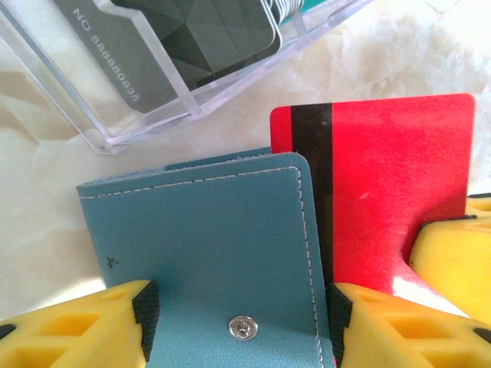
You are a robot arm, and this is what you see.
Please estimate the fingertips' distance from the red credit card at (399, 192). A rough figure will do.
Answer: Approx. 2 inches
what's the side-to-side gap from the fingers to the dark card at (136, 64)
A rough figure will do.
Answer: Left 1 inch
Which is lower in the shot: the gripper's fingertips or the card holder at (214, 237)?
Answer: The gripper's fingertips
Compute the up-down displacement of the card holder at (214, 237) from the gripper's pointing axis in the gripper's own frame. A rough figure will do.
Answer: Up 1 inch
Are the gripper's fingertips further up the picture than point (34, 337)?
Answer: Yes
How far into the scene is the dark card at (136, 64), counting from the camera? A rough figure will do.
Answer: Approx. 3 inches
